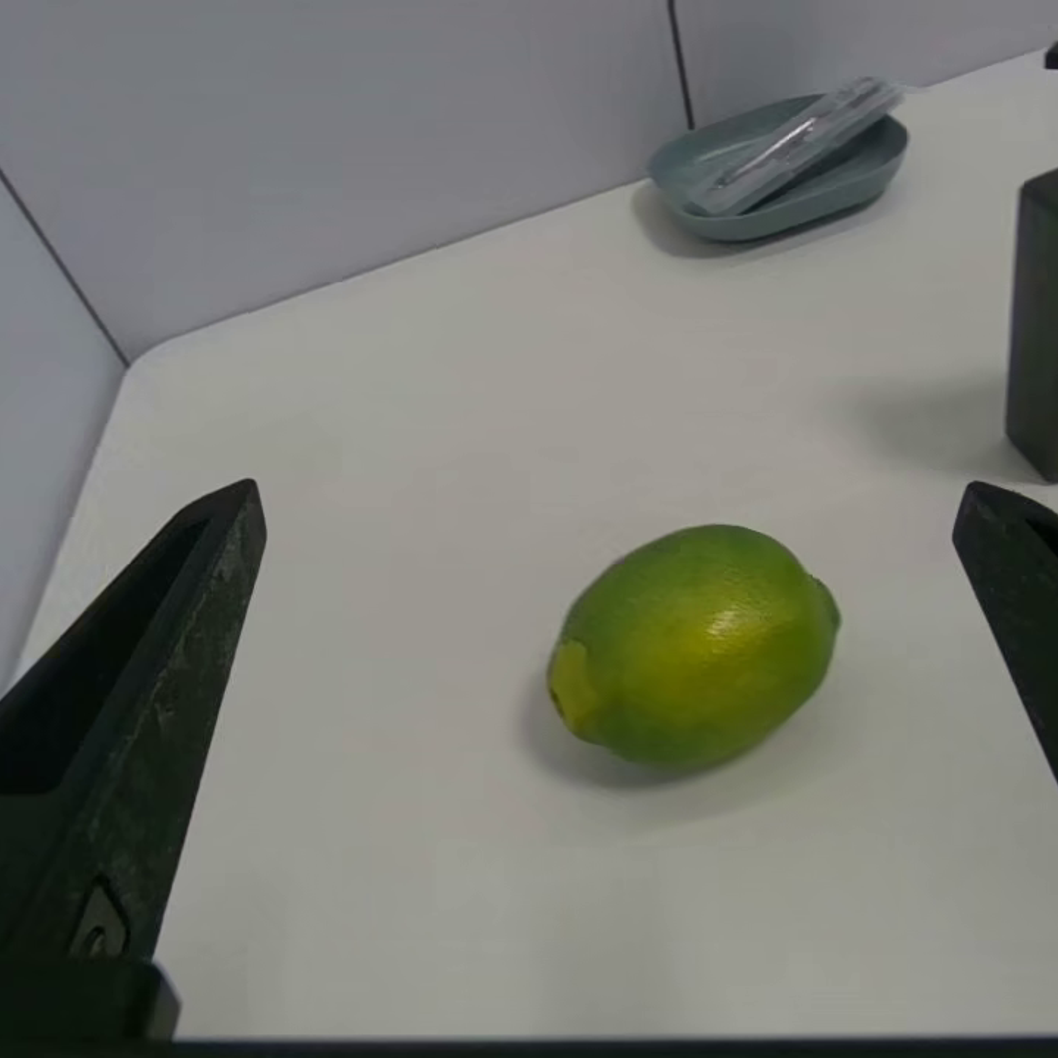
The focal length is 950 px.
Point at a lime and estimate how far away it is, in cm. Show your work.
Position in the image: (689, 659)
Opposite edges: (597, 743), (788, 552)
Size in the image = √((788 − 597)² + (743 − 552)²) = 270 px
Physical size ≈ 7.6 cm
Distance from the camera = focal length × physical size / size in the image = 950 × 7.6 / 270 = 26.7 cm
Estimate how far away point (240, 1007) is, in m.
0.276
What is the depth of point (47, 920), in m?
0.068
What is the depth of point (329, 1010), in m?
0.268
